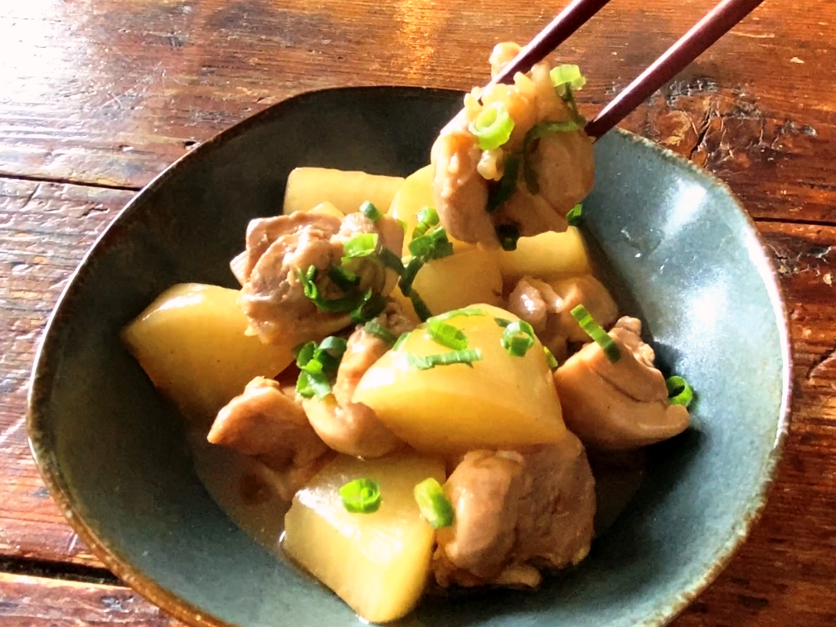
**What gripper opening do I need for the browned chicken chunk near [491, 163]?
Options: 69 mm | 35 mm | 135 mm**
35 mm

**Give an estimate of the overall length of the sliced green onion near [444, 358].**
16 mm.

